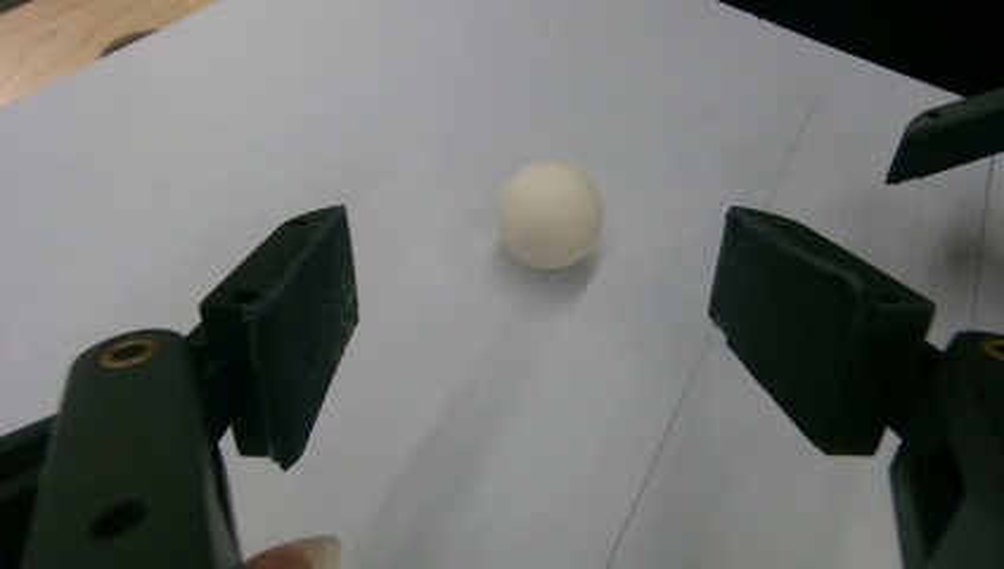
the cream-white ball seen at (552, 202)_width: 1.5 inches
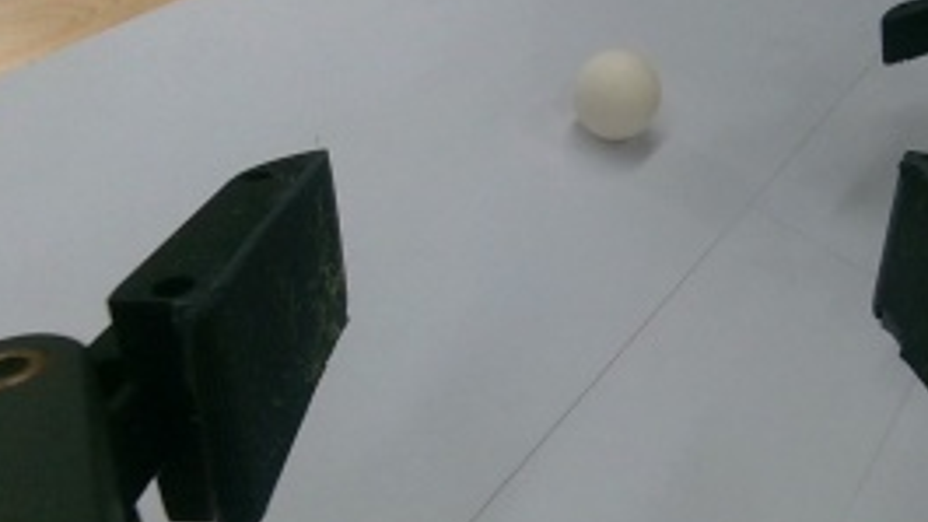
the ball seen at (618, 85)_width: 1.5 inches
